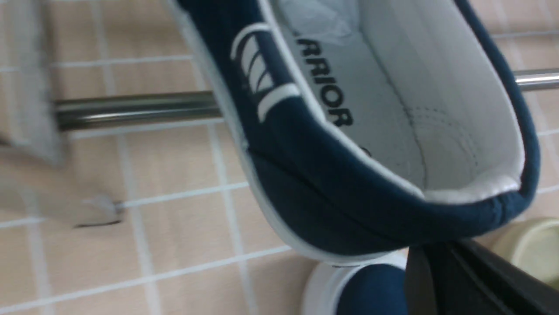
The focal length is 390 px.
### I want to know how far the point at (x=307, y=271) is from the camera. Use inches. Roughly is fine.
About 9 in from the camera.

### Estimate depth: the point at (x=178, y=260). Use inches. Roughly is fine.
It's 8 in away.

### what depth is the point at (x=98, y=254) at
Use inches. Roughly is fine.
Its depth is about 8 in.

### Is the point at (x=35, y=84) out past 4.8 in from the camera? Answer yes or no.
Yes

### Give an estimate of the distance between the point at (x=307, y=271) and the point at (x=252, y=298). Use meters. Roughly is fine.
It's about 0.03 m.

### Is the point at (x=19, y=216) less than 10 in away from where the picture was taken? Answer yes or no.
Yes

